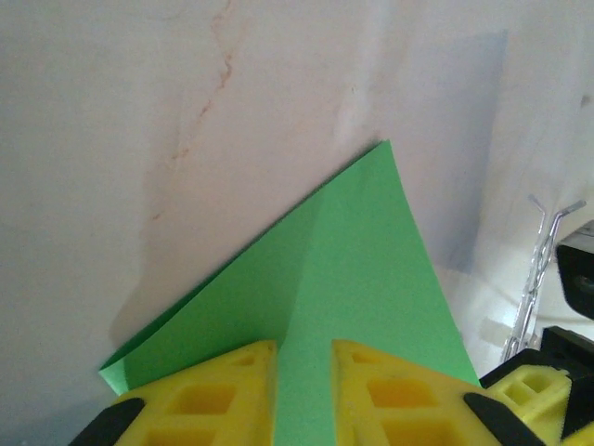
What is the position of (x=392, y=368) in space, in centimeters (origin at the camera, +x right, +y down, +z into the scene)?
(1.9, 3.0, 7.4)

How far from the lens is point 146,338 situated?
6.9cm

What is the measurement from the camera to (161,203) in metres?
0.07

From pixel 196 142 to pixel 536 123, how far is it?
0.31m

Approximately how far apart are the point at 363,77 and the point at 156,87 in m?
0.06

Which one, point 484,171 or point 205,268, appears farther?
point 484,171

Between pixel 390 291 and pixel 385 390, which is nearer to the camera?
pixel 385 390

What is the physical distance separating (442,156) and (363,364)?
0.11 m

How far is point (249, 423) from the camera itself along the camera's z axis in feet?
0.19

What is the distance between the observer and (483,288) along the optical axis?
26.4 cm

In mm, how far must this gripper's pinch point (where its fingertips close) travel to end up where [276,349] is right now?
8

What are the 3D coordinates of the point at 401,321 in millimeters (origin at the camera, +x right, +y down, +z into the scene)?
(42, 41, 149)

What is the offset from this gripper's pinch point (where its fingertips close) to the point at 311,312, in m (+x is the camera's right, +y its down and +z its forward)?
(0.002, -0.009, 0.013)

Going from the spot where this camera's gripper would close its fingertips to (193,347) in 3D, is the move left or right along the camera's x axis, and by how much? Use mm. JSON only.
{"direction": "left", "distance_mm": 24}

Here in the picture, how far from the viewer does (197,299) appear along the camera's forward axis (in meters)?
0.08

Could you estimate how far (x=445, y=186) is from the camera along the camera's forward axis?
0.17 metres

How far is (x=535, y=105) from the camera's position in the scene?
0.27 m

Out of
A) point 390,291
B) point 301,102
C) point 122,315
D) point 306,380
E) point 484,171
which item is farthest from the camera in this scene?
point 484,171

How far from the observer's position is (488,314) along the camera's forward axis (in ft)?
0.97

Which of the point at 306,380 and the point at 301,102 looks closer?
the point at 301,102

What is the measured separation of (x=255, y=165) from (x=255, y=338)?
4.3cm

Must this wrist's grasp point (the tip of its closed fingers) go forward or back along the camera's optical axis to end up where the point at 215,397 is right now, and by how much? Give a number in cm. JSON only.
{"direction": "back", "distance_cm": 2.1}

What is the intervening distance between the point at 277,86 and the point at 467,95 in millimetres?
120

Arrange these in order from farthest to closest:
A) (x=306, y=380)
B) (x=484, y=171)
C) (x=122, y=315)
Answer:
(x=484, y=171)
(x=306, y=380)
(x=122, y=315)

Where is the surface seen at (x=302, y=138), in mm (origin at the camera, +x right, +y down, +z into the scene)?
(1, -21, 90)

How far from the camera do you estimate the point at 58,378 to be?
0.194ft

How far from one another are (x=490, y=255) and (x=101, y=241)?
0.27 metres
